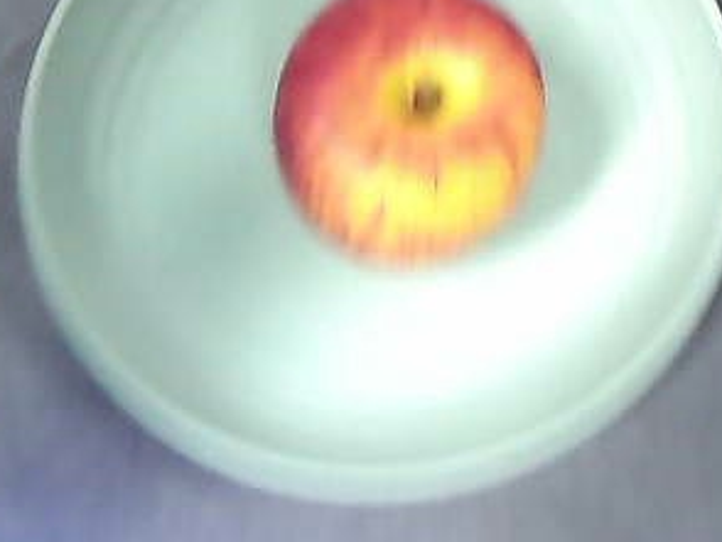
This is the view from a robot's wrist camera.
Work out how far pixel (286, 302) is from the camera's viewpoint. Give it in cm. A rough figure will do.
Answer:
33 cm
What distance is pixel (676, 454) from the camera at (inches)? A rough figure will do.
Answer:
12 in
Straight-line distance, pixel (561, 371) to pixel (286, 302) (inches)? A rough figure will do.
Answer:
3 in
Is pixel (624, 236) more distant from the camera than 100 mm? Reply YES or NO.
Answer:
YES
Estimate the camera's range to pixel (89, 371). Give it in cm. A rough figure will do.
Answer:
33 cm
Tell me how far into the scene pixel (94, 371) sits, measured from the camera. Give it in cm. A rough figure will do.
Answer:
33 cm
